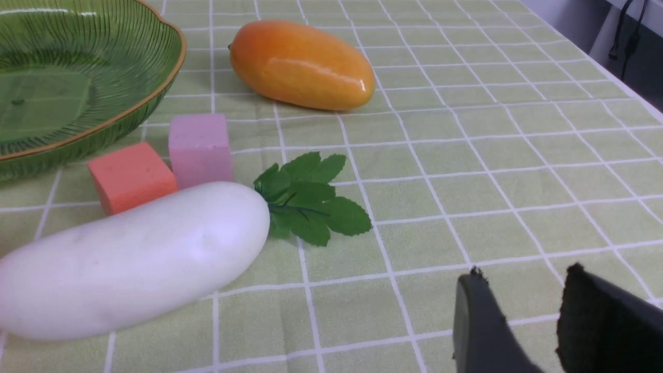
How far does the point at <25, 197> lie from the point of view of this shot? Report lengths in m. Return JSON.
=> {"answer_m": 0.288}
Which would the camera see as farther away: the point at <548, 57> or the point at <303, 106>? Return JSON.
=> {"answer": "point at <548, 57>"}
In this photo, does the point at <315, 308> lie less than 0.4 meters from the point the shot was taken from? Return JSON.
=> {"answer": true}
